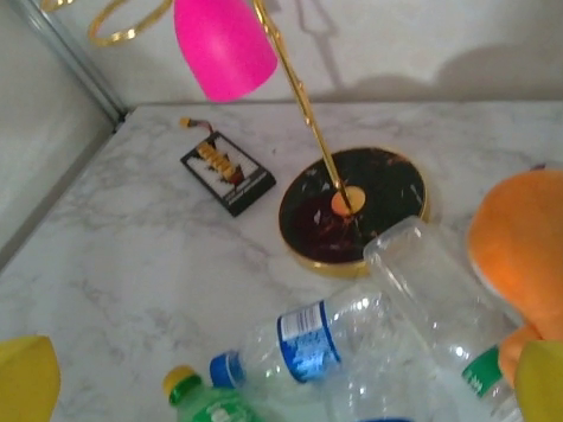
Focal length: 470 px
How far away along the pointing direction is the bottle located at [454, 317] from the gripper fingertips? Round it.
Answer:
about 8 in
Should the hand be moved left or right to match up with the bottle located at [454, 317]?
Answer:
right
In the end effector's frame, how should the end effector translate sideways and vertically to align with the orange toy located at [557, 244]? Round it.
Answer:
7 in right; 3 in down
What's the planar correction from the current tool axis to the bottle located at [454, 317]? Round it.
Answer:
5 in right; 6 in down
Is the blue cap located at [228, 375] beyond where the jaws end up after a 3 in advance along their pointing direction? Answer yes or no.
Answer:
yes
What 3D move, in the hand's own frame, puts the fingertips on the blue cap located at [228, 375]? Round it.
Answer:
2 in left; 9 in down; 8 in forward
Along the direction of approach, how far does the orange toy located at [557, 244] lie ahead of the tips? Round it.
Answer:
about 7 in
